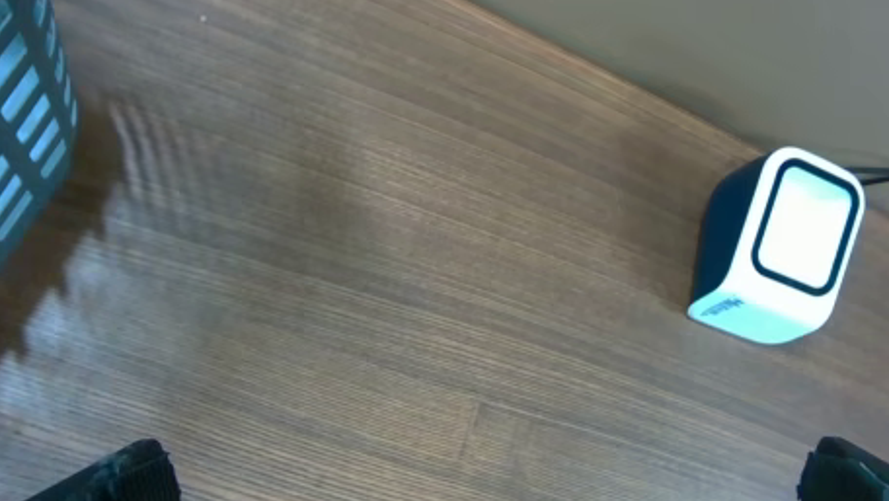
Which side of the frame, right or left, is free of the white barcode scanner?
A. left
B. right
A
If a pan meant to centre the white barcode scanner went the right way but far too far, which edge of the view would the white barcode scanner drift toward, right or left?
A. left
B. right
A
